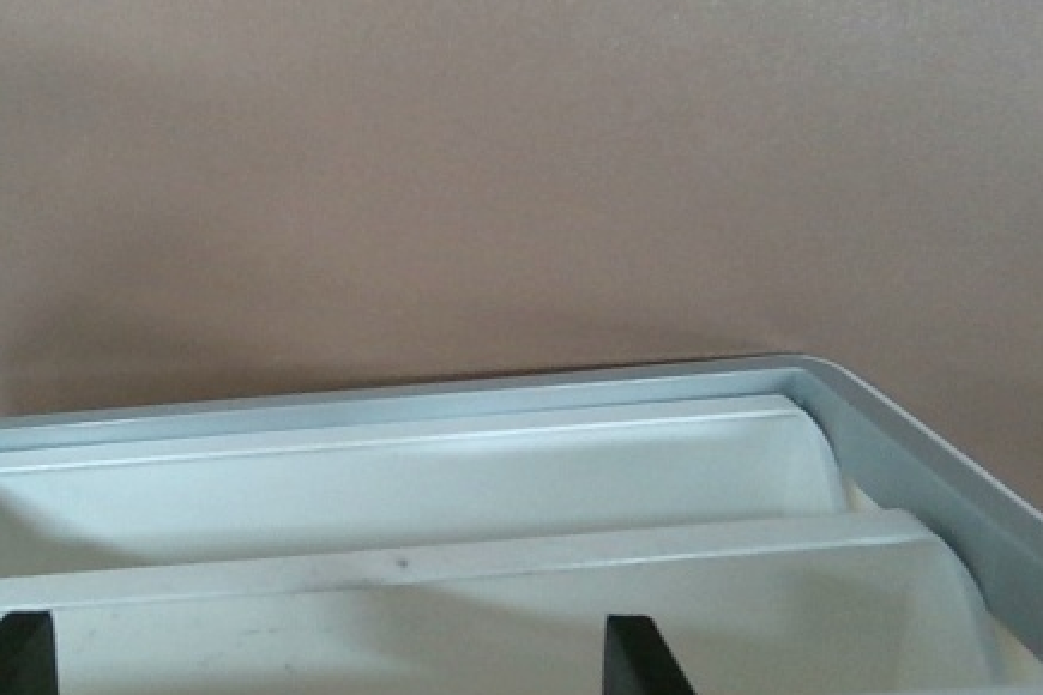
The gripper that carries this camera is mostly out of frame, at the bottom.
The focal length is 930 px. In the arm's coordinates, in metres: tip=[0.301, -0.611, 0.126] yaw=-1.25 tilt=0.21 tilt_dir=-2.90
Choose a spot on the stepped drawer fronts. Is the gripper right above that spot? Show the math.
Stepped drawer fronts: at (382, 583)
Spot straight below the gripper: (330, 668)
Offset right in the image ≈ 0.008 m
Offset up in the image ≈ -0.008 m, ignoring height (the point only appears above the landing spot because of the viewpoint)
Image right, in the arm's axes = (cos(yaw), sin(yaw)) = (cos(-1.25), sin(-1.25)) = (0.315, -0.949)
Image up, in the arm's axes = (-sin(yaw), cos(yaw)) = (0.949, 0.315)
Move = offset right × image right + offset up × image up = 0.008 × (0.315, -0.949) + (-0.008) × (0.949, 0.315) = (-0.005, -0.010) m
Goal = tip + move = (0.301, -0.611) + (-0.005, -0.010) = (0.296, -0.621) m
Length of the move = √((-0.005)² + (-0.010)²) = 0.011 m
Lined up (within 0.02 m)? 0.011 < 0.02, so yes
